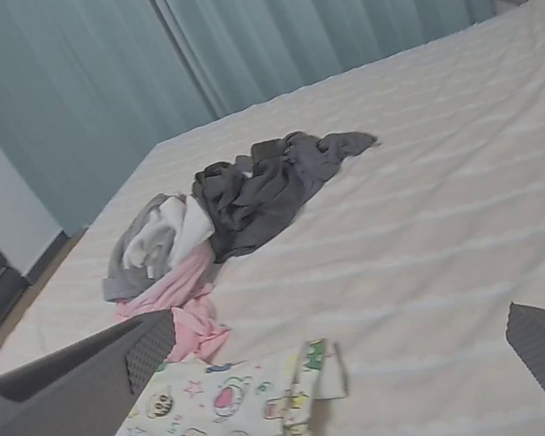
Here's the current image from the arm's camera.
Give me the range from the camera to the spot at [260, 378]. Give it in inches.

16.5 inches or so.

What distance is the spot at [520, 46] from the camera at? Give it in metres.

Depth: 0.719 metres.

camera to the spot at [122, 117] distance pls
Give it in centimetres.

About 182.1 centimetres from the camera.

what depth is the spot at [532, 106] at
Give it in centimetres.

About 54.5 centimetres from the camera.

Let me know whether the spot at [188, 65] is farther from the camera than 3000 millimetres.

No

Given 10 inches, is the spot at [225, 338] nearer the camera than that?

No

